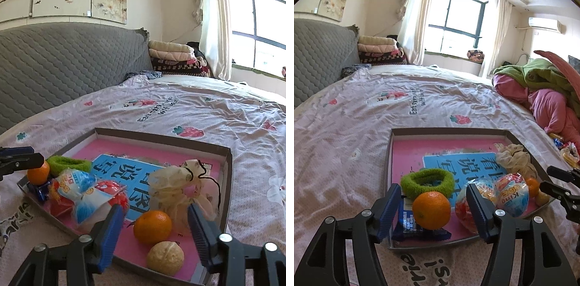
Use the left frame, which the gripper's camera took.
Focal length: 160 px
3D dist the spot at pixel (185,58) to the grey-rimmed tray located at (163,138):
168 cm.
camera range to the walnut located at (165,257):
10 cm.
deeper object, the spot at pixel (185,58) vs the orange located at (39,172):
The spot at pixel (185,58).
